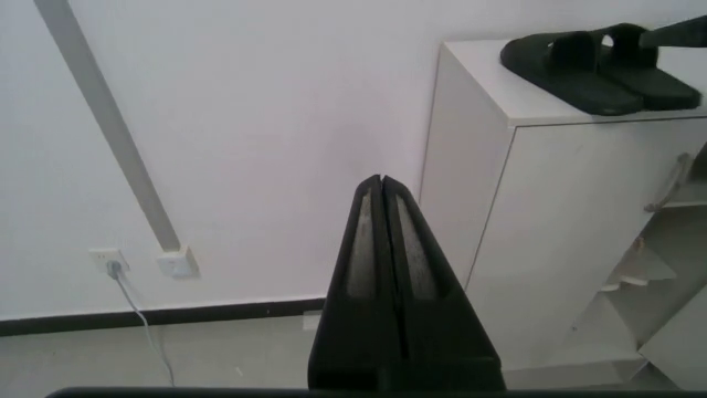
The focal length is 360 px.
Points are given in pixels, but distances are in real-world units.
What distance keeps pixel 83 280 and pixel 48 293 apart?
0.094m

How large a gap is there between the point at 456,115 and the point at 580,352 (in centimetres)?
58.4

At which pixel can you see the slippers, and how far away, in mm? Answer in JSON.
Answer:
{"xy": [603, 66], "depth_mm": 381}

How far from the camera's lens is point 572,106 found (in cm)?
33.4

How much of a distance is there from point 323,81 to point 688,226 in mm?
636

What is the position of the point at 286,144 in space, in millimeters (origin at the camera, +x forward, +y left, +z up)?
(585, 103, 96)

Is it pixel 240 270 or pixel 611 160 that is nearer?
pixel 611 160

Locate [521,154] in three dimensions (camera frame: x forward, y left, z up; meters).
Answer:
(0.342, -0.164, 0.047)

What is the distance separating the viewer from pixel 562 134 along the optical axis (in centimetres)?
33.4

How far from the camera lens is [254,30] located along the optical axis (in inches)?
18.82

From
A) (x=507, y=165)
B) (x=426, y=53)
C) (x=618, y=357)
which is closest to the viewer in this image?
(x=507, y=165)

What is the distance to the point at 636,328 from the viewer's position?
69.3 cm

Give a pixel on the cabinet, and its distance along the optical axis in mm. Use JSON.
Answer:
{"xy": [552, 221], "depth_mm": 414}

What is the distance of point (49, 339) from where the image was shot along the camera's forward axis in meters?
0.816

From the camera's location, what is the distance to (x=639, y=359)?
2.303 ft

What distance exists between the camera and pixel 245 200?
2.118 feet

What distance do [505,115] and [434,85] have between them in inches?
9.56

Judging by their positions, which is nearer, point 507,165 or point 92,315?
point 507,165

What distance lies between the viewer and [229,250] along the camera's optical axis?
718 millimetres
